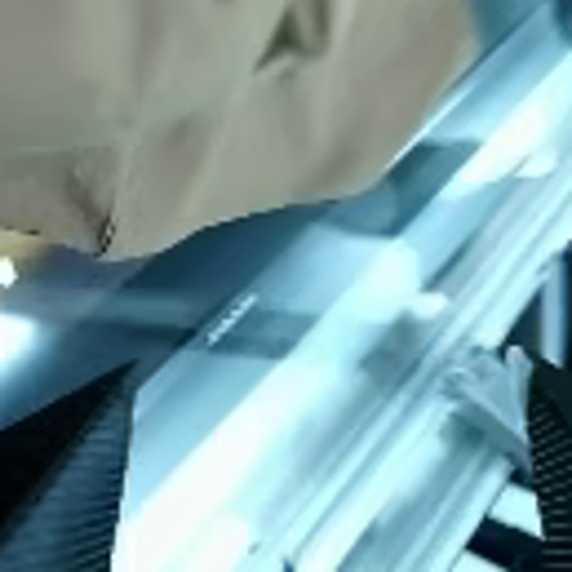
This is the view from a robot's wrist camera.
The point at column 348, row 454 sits 0.498 m from the camera.
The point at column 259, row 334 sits 0.414 m from the camera.
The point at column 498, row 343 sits 0.602 m from the camera.
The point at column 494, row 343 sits 0.573 m from the camera.
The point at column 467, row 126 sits 0.525 m from the camera.
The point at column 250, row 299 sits 0.404 m from the camera.
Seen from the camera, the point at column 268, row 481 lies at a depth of 0.445 m.
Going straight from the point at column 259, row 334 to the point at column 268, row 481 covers 0.069 m.
